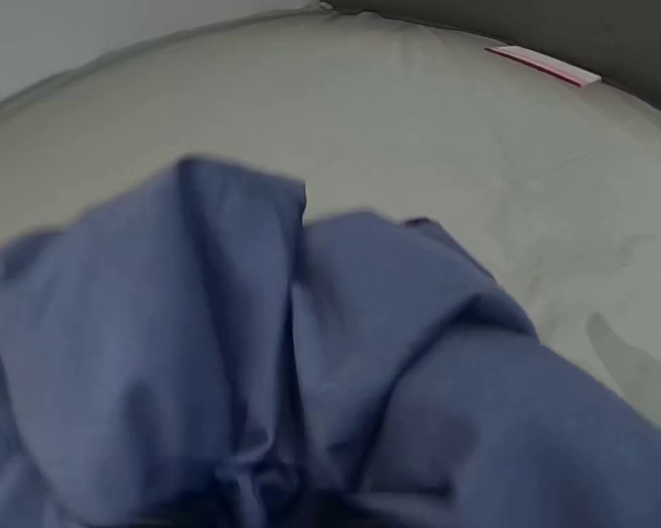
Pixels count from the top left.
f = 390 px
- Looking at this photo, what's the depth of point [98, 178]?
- 285 mm.
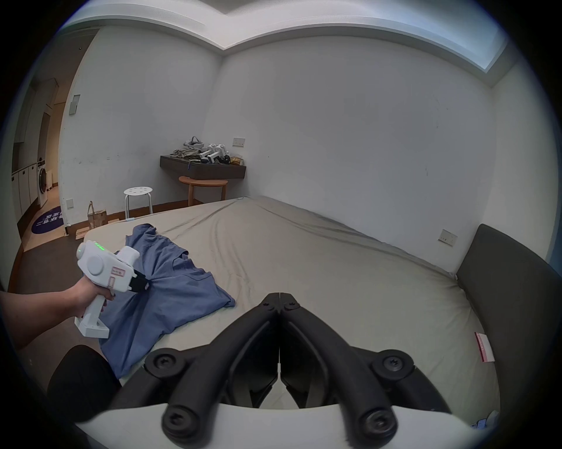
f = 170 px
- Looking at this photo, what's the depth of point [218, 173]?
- 1413 mm.
